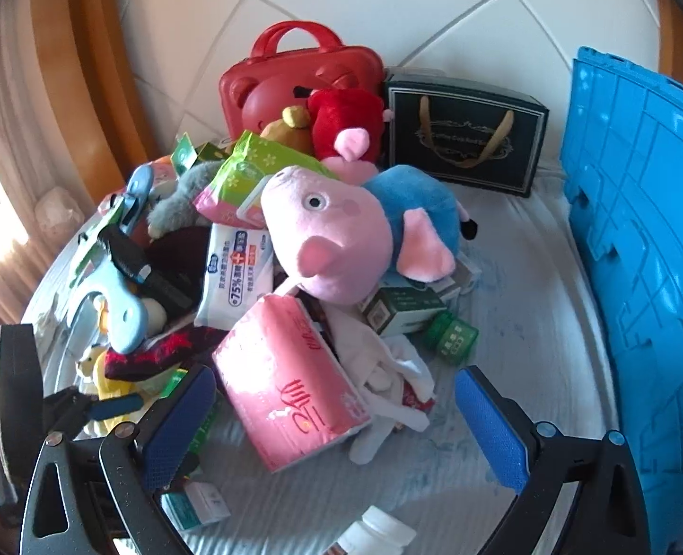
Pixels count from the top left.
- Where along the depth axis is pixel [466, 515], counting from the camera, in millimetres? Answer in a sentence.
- The distance between the lens and pixel [466, 515] is 163 millimetres.
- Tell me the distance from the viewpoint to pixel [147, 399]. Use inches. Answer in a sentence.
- In camera coordinates, pixel [147, 399] has a depth of 9.4 inches.
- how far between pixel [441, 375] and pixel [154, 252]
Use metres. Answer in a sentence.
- distance from pixel [441, 375] to pixel [154, 252] is roughly 0.328 metres
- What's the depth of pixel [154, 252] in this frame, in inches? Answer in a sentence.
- The estimated depth of pixel [154, 252] from the camera is 10.9 inches.
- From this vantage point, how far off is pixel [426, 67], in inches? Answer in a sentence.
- Pixel [426, 67] sits 20.3 inches from the camera.
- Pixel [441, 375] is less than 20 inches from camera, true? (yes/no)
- yes
